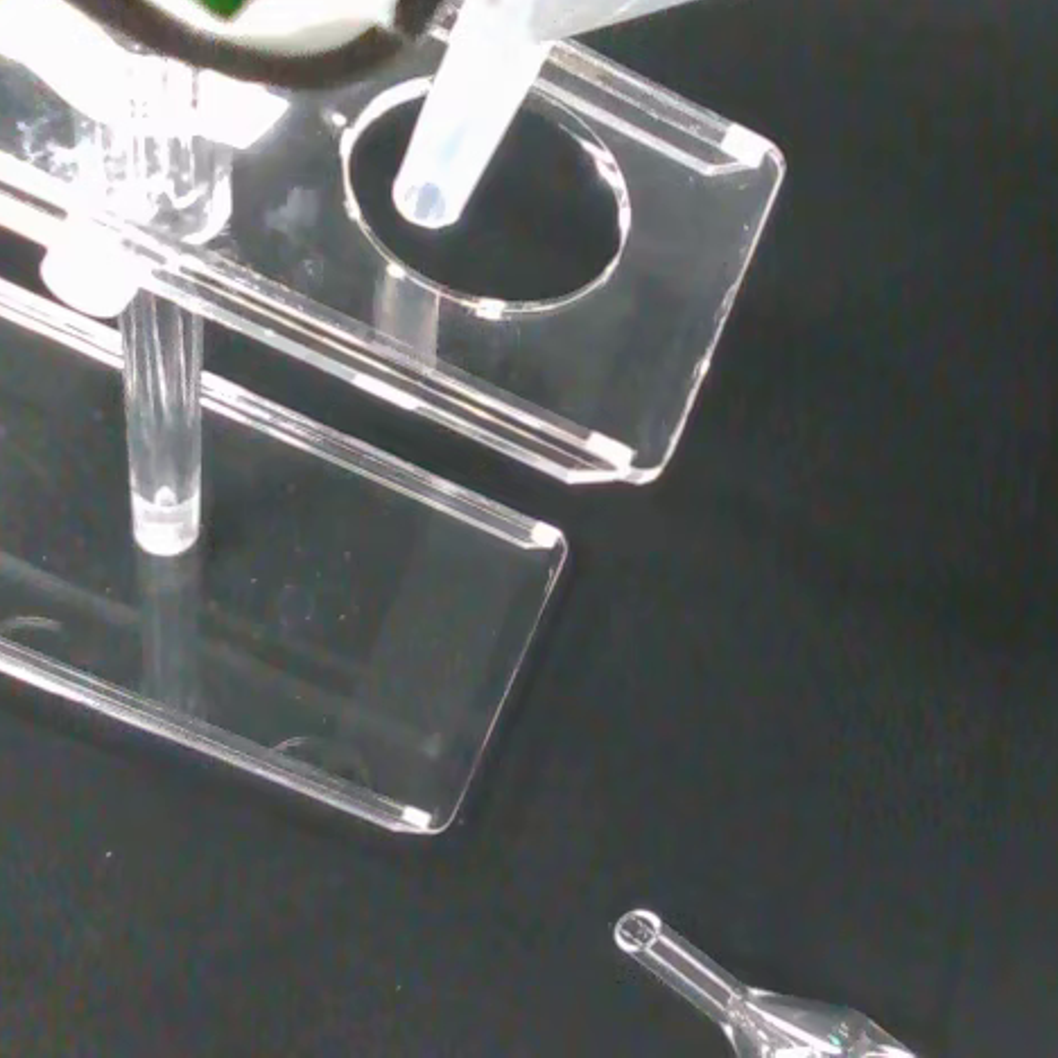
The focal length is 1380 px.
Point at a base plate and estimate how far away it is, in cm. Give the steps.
Pixel: (331, 649)
Endpoints: (131, 724), (268, 404)
Span in pixels = √((268 − 131)² + (724 − 404)²) = 348 px
Real span ≈ 9.9 cm
Depth = focal length × real span / span in pixels = 1380 × 9.9 / 348 = 39.3 cm
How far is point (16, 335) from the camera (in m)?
0.387
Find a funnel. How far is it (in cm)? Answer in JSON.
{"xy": [767, 1025], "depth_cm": 35.9}
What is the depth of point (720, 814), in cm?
38.8
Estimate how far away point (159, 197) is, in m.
0.204
